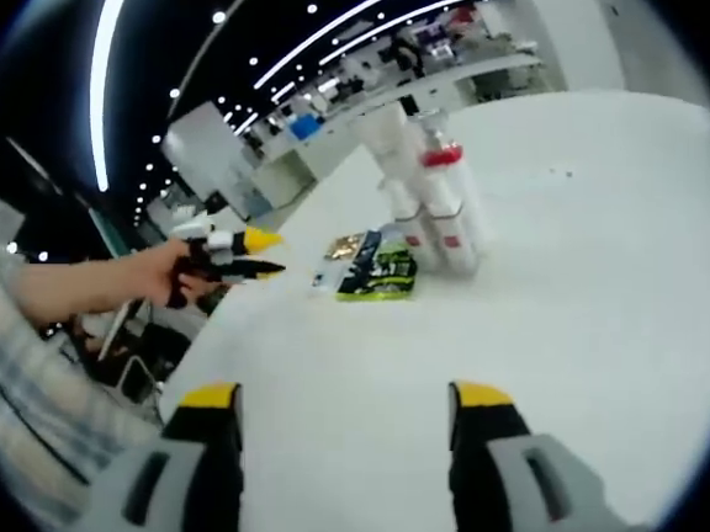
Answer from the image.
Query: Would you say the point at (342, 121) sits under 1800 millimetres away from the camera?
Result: No.
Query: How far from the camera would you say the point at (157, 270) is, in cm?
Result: Maybe 27.2 centimetres.
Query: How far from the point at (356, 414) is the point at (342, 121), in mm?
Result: Straight line: 2816 millimetres.
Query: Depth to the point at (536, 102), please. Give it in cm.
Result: Estimated at 50.5 centimetres.
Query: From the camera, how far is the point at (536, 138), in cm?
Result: It's roughly 37.6 centimetres from the lens.
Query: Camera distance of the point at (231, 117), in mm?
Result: Looks like 4205 millimetres.
